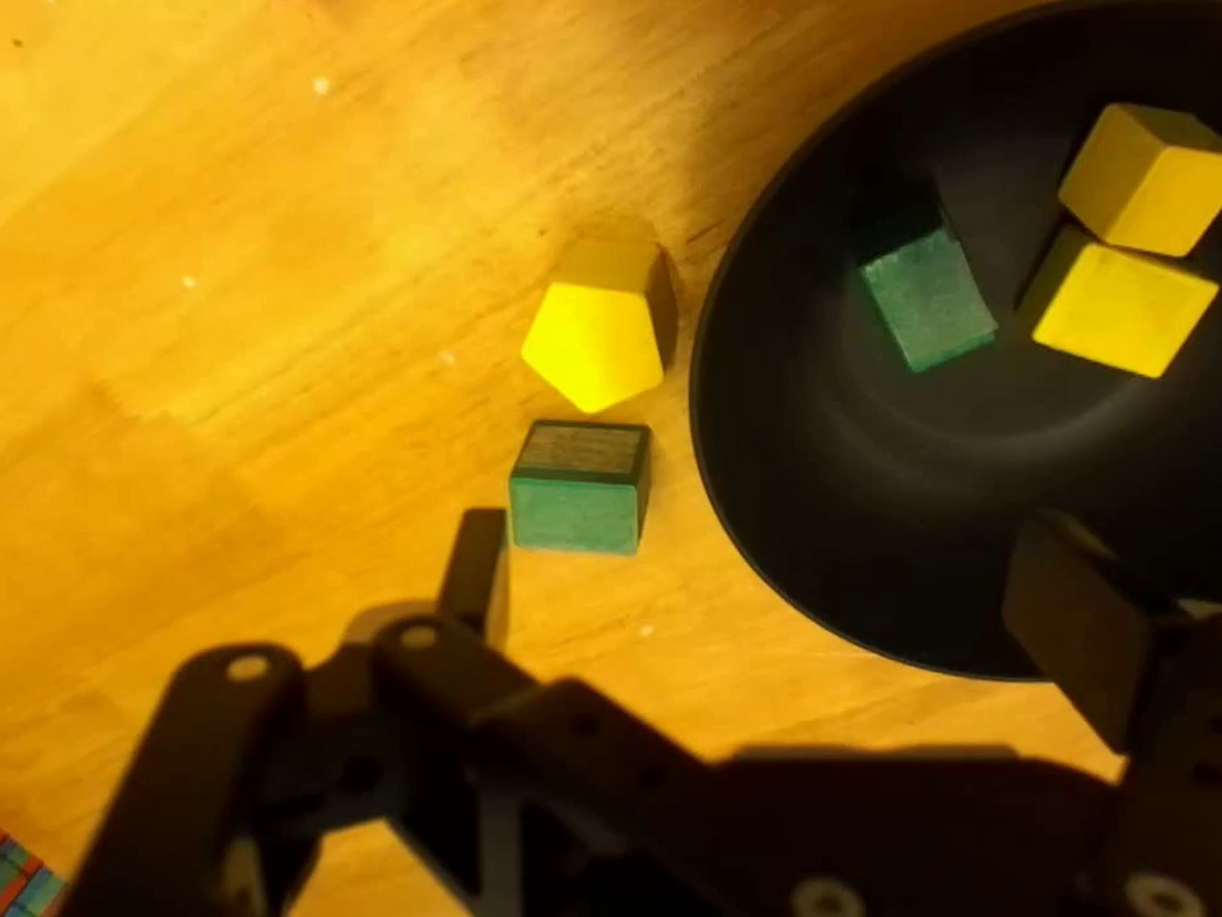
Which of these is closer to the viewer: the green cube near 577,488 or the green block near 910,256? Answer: the green block
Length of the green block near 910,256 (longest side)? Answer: around 4.2 centimeters
